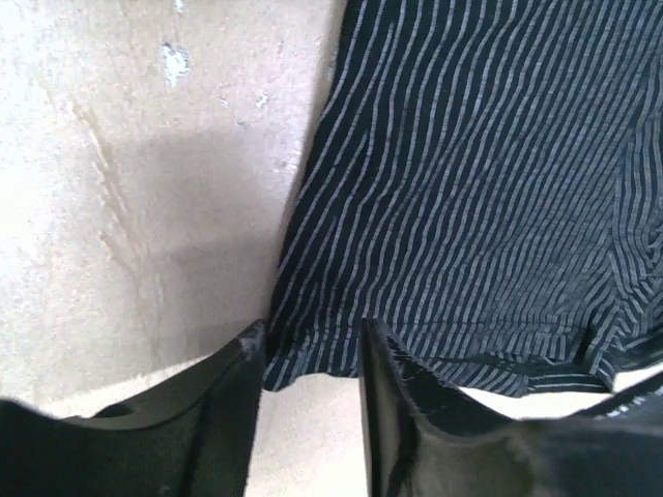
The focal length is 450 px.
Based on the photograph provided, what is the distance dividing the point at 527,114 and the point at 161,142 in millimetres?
120

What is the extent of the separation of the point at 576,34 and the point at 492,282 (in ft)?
0.31

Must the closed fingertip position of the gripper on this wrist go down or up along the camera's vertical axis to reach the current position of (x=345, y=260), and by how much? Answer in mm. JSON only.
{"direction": "up", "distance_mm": 22}

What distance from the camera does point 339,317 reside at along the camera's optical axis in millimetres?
162

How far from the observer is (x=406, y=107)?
13.4cm

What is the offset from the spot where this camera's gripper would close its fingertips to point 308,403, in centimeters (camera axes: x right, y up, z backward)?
(-0.6, -3.5, -2.9)

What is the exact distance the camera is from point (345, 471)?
0.21 metres

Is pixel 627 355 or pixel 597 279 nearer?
pixel 597 279

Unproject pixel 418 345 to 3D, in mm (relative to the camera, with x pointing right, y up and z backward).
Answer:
(36, -40, -184)

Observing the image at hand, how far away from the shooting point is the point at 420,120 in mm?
138

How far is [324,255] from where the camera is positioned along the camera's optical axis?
0.481 ft

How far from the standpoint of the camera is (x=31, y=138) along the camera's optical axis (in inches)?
4.02

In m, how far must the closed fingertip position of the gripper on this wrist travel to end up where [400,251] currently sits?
0.04

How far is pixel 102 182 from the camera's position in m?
0.11

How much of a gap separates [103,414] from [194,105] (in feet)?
0.24

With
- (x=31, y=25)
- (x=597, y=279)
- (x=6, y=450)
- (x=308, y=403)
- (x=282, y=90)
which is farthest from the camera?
(x=597, y=279)

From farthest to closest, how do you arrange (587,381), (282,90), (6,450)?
(587,381), (282,90), (6,450)

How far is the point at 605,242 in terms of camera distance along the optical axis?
0.20m

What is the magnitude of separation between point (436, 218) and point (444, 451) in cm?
12.1

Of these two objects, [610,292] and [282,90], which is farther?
[610,292]

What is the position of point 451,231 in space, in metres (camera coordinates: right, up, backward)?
(0.044, 0.006, -0.164)

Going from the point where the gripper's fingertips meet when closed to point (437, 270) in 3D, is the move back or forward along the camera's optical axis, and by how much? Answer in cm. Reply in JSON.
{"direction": "forward", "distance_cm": 2.3}

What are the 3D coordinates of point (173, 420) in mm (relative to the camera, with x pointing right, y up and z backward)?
(-24, -26, -67)

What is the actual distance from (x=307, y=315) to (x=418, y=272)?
1.77 inches

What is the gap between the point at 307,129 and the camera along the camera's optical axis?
126 millimetres

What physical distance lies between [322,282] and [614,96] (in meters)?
0.13

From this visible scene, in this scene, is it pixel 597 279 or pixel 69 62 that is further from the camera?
pixel 597 279
